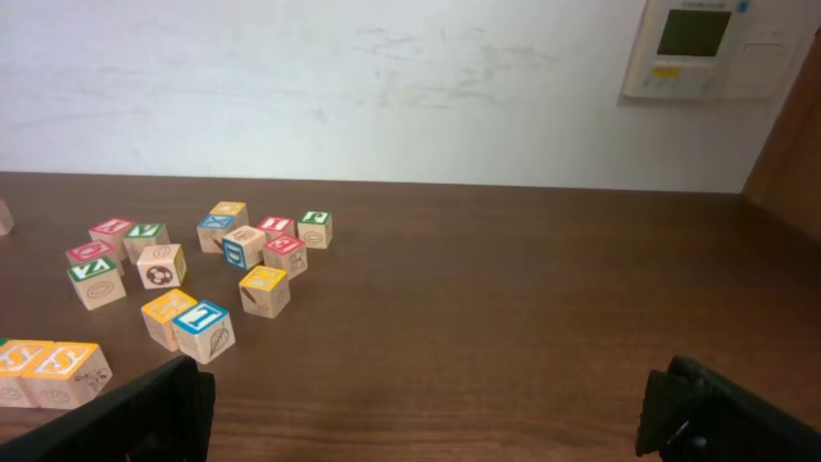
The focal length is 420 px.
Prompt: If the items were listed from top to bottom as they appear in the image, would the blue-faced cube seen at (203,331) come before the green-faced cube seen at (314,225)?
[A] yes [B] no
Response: [B] no

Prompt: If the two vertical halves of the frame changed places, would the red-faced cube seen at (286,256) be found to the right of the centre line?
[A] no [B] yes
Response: [B] yes

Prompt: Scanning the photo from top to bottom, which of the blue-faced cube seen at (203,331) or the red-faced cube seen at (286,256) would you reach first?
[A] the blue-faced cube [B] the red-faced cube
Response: [B] the red-faced cube

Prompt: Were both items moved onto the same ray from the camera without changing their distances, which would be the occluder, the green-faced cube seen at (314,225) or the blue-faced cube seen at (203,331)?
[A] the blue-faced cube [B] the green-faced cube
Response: [A] the blue-faced cube

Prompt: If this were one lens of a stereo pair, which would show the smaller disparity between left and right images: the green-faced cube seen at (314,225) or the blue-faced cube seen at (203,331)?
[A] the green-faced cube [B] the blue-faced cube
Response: [A] the green-faced cube

